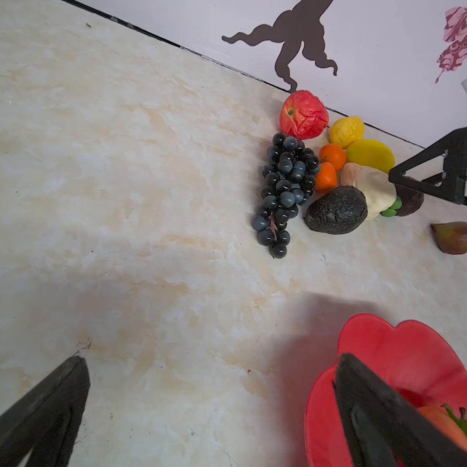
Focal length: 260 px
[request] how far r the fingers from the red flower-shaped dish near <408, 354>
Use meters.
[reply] 0.281 metres
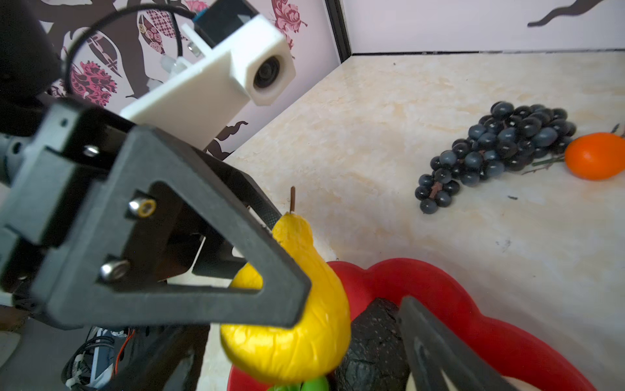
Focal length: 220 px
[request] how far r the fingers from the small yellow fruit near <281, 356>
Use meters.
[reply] 0.022 metres
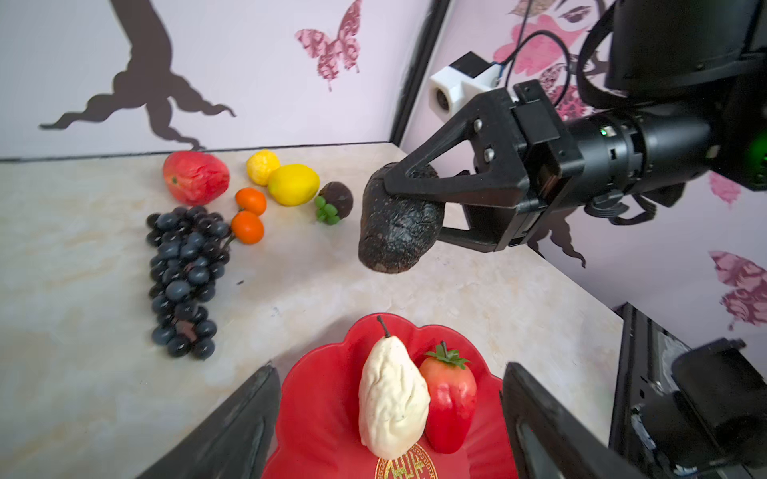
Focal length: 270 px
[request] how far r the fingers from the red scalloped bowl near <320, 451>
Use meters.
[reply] 0.186 metres
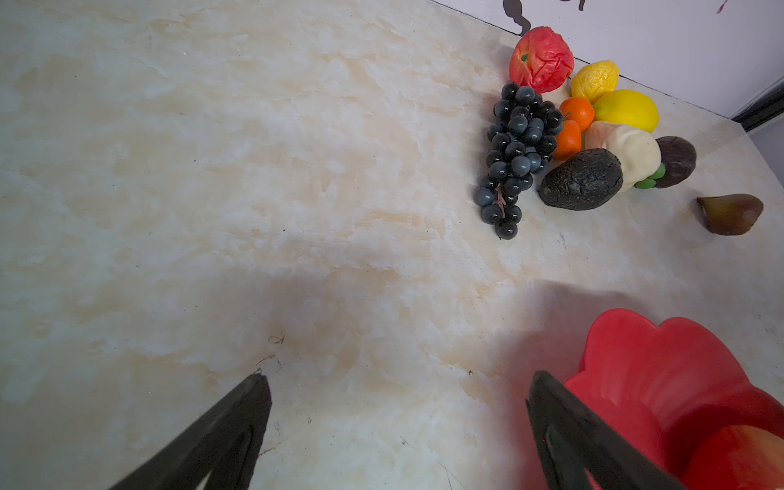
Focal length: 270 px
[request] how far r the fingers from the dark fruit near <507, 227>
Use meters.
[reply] 0.201 metres
